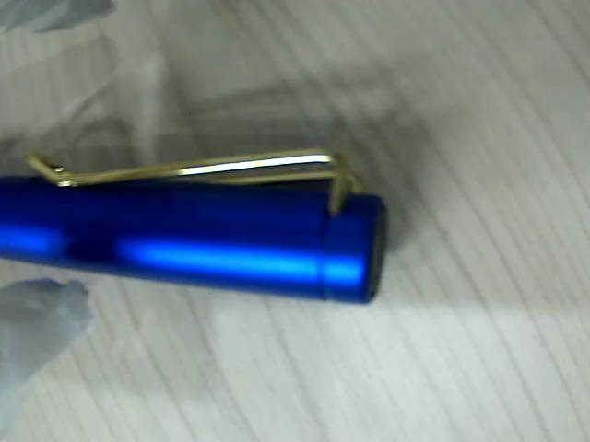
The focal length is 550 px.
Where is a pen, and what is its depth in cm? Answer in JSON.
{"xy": [211, 243], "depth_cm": 5.7}
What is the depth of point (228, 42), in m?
0.067
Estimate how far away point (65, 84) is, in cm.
7.6
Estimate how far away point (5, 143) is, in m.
0.079
